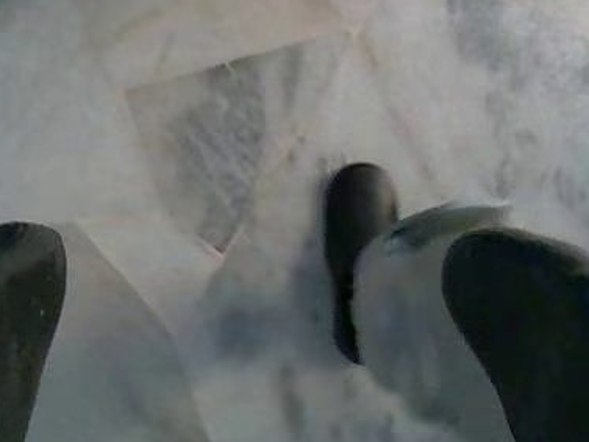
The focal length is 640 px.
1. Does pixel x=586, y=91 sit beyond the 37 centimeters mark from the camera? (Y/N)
Y
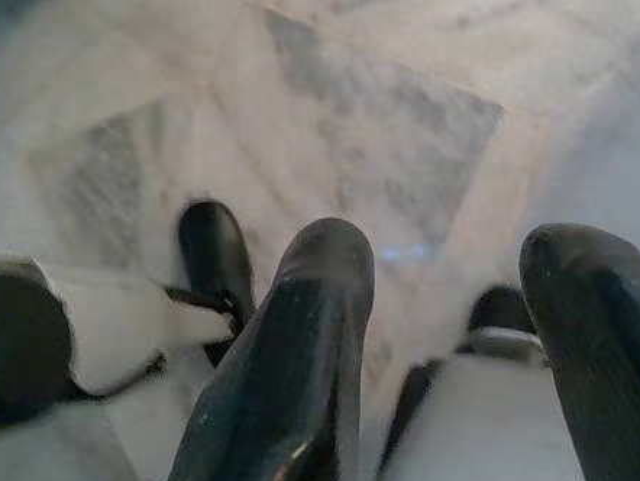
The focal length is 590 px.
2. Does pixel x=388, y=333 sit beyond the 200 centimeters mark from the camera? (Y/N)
N
